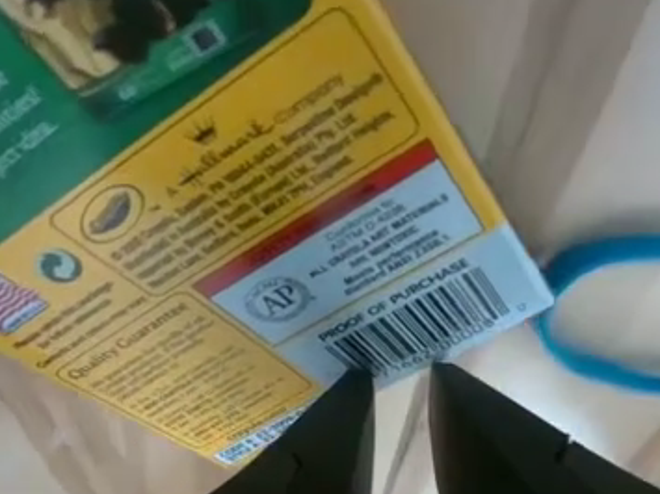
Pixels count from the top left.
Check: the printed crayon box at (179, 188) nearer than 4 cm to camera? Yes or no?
no
